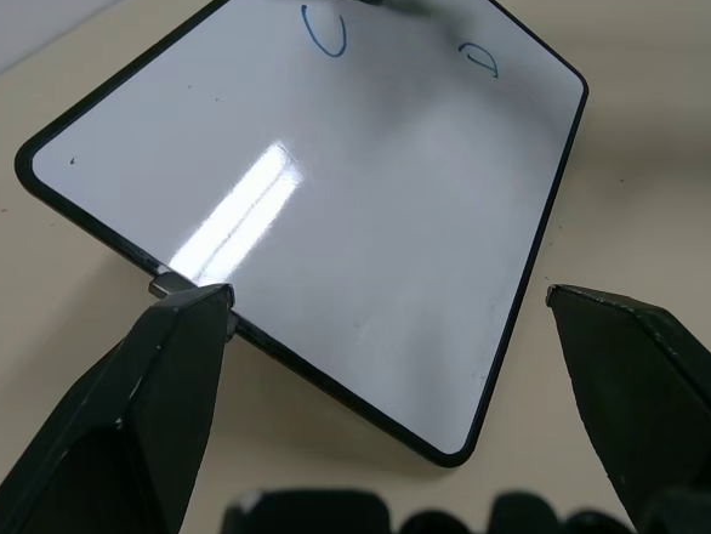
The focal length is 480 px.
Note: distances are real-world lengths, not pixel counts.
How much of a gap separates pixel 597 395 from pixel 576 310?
0.02 metres

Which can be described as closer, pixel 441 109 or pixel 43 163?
pixel 43 163

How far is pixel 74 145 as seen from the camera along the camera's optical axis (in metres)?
0.17

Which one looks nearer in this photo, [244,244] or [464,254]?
[244,244]

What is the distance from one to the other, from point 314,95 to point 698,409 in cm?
19.6

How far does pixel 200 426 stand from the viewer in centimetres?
8.4

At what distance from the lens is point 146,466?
63mm

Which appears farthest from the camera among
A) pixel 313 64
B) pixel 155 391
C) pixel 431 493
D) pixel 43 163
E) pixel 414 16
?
pixel 414 16

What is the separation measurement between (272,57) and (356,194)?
2.96 inches

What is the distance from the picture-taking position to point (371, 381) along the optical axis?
18.4 centimetres

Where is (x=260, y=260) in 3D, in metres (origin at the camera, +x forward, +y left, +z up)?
(0.181, 0.036, 0.002)

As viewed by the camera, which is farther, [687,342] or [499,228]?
[499,228]

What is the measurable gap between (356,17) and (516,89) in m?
0.11

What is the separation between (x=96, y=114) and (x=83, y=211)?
0.04m

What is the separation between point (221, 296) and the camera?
100 mm

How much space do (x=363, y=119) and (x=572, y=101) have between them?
0.17 metres

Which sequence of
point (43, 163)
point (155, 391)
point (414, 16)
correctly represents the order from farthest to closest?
point (414, 16), point (43, 163), point (155, 391)

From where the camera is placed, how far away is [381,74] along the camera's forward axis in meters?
0.24

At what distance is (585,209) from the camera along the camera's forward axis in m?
0.27

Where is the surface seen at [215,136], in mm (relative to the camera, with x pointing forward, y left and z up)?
(190, 56, 53)

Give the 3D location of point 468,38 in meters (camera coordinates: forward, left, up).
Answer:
(0.289, -0.070, 0.141)

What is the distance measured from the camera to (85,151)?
165 mm

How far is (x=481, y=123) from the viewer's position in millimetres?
265
